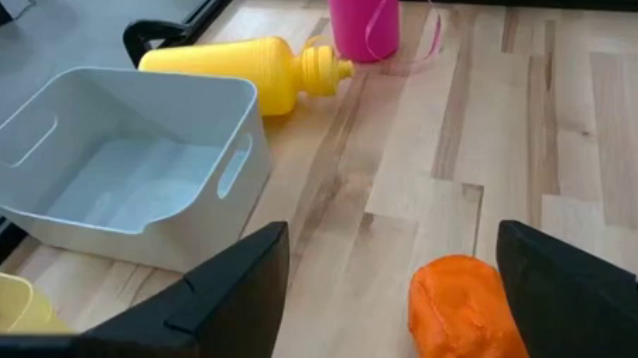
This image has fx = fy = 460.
* **the spot at pixel (501, 181) depth from viewpoint (inches):** 14
* **the spot at pixel (7, 136) depth from viewpoint (inches):** 15
* **the spot at pixel (568, 140) depth from viewpoint (inches):** 15
* **the spot at pixel (354, 251) depth from viewpoint (inches):** 13
